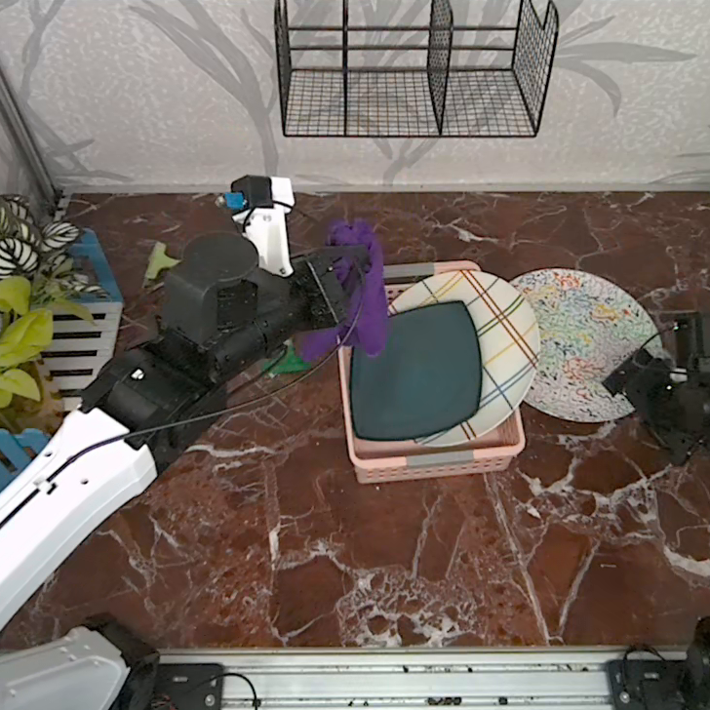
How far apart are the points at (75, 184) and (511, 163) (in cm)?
76.2
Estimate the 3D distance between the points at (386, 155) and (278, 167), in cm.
18.9
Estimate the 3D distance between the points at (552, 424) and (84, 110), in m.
0.855
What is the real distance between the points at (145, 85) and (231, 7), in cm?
19.7
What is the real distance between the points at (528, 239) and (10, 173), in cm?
84.2
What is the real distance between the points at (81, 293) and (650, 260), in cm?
84.0
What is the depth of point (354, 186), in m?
1.266
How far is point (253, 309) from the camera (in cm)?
55.2
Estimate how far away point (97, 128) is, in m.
1.176
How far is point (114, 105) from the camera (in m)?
1.138
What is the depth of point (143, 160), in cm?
122.6
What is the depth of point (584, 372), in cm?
100.0
